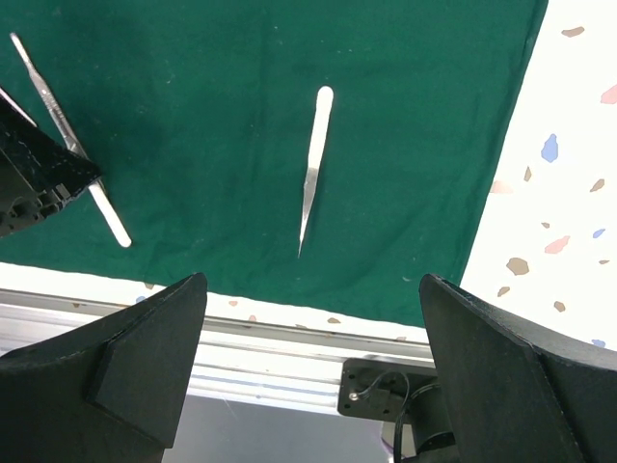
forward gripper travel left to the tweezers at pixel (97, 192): 15 centimeters
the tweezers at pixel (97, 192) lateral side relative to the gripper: left
